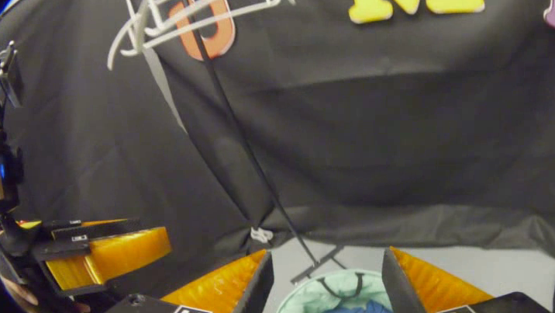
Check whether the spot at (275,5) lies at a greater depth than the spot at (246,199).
No.
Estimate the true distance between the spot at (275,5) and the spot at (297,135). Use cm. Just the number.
48.4
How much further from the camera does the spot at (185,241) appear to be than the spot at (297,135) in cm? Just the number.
35.7
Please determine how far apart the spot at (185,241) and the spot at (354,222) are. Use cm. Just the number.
88.4
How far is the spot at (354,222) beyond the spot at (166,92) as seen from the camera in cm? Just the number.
19.7
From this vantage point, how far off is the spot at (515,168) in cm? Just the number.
57.8
